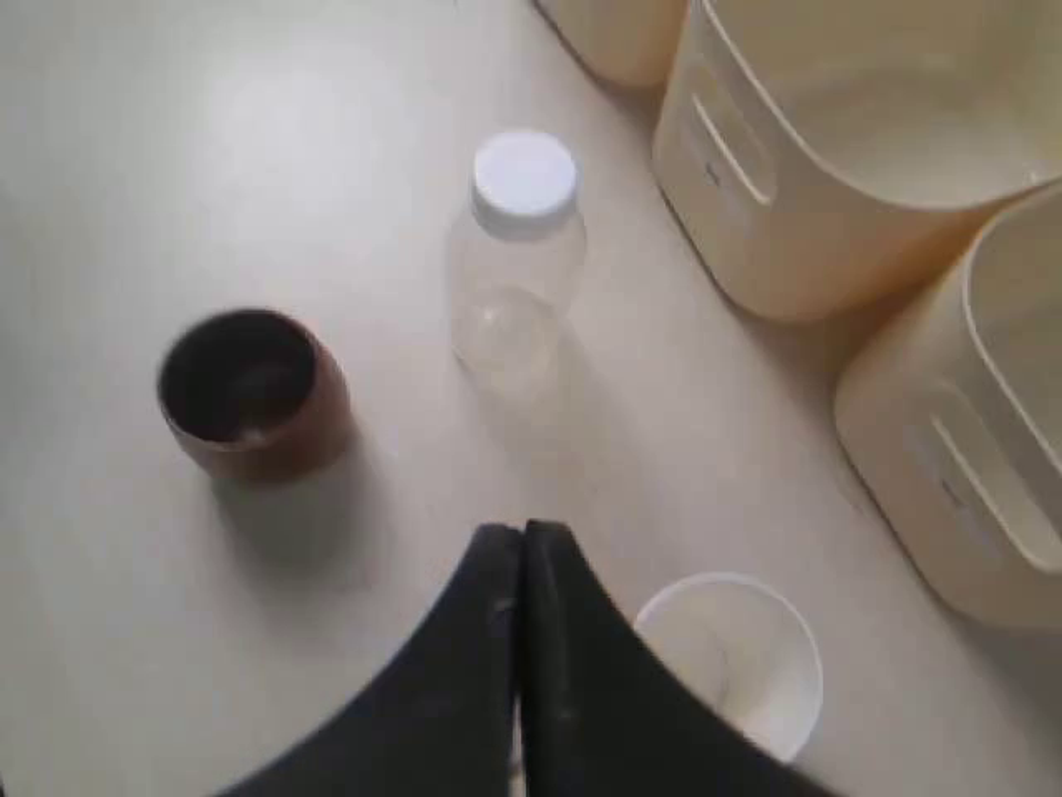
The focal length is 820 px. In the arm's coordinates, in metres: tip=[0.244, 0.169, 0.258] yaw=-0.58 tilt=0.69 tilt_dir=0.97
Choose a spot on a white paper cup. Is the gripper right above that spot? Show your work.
White paper cup: pixel (730, 664)
Going straight down, the gripper lands at: (503, 625)
Offset right in the picture ≈ 0.104 m
Offset up in the picture ≈ -0.017 m
Picture right, in the arm's axes = (cos(yaw), sin(yaw)) = (cos(-0.58), sin(-0.58)) = (0.836, -0.548)
Picture up, in the arm's axes = (-sin(yaw), cos(yaw)) = (0.548, 0.836)
Move = offset right × picture right + offset up × picture up = 0.104 × (0.836, -0.548) + (-0.017) × (0.548, 0.836) = (0.078, -0.071) m
Target = tip + move = (0.244, 0.169) + (0.078, -0.071) = (0.322, 0.098) m
Length of the move = √(0.078² + (-0.071)²) = 0.105 m
Lined up (within 0.02 m)? 0.105 ≥ 0.02, so no
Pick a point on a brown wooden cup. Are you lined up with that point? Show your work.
Brown wooden cup: pixel (253, 392)
Going straight down, the gripper lands at: (503, 625)
Offset right in the picture ≈ -0.119 m
Offset up in the picture ≈ 0.101 m
Picture right, in the arm's axes = (cos(yaw), sin(yaw)) = (cos(-0.58), sin(-0.58)) = (0.836, -0.548)
Picture up, in the arm's axes = (-sin(yaw), cos(yaw)) = (0.548, 0.836)
Move = offset right × picture right + offset up × picture up = -0.119 × (0.836, -0.548) + 0.101 × (0.548, 0.836) = (-0.044, 0.150) m
Target = tip + move = (0.244, 0.169) + (-0.044, 0.150) = (0.200, 0.319) m
Length of the move = √((-0.044)² + 0.150²) = 0.156 m
Lined up (within 0.02 m)? 0.156 ≥ 0.02, so no
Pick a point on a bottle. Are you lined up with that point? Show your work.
Bottle: pixel (518, 249)
Going straight down, the gripper lands at: (503, 625)
Offset right in the picture ≈ 0.002 m
Offset up in the picture ≈ 0.132 m
Picture right, in the arm's axes = (cos(yaw), sin(yaw)) = (cos(-0.58), sin(-0.58)) = (0.836, -0.548)
Picture up, in the arm's axes = (-sin(yaw), cos(yaw)) = (0.548, 0.836)
Move = offset right × picture right + offset up × picture up = 0.002 × (0.836, -0.548) + 0.132 × (0.548, 0.836) = (0.074, 0.109) m
Target = tip + move = (0.244, 0.169) + (0.074, 0.109) = (0.318, 0.278) m
Length of the move = √(0.074² + 0.109²) = 0.132 m
Lined up (within 0.02 m)? 0.132 ≥ 0.02, so no
